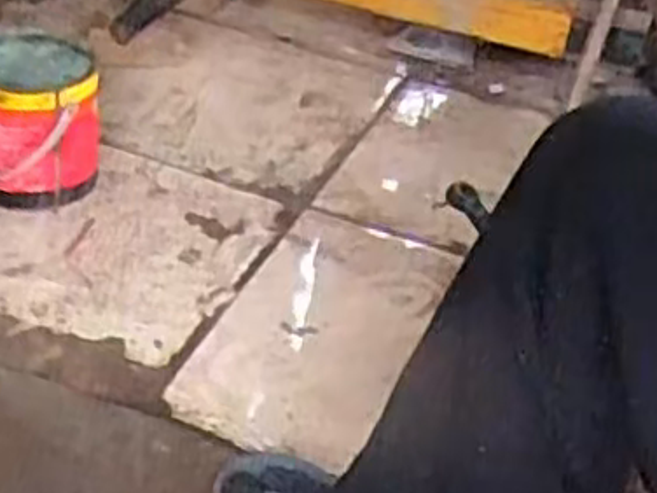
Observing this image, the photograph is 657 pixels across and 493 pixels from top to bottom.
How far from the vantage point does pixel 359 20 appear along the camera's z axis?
1.736 meters

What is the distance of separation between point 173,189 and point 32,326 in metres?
0.302

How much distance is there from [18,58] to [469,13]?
0.630 metres

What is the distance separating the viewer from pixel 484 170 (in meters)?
1.495

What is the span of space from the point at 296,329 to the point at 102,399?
234mm

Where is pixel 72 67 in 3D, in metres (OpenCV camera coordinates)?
(-0.300, -0.210, 1.287)

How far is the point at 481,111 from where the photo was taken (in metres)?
1.646

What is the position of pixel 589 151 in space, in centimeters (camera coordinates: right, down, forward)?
(12.0, -4.4, 52.6)

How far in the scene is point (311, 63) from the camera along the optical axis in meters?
1.669

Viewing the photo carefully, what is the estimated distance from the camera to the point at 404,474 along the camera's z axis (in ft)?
2.053

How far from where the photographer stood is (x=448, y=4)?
1.565m

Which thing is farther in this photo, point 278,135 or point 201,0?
point 201,0

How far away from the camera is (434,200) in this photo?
1.410 meters

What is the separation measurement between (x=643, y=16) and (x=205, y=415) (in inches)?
34.16

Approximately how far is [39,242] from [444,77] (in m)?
0.734

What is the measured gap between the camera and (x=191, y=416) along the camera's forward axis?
1047 mm

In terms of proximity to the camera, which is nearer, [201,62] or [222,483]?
[222,483]

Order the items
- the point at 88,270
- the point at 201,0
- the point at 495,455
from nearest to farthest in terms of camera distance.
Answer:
the point at 495,455 → the point at 88,270 → the point at 201,0

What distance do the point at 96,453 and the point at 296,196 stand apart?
0.522 meters

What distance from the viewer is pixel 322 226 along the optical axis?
4.392ft

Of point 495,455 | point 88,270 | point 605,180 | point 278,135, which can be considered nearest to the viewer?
point 605,180

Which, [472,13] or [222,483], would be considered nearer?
[222,483]

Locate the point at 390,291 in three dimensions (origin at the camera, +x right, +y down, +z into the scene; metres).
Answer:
(0.068, 0.049, 1.245)
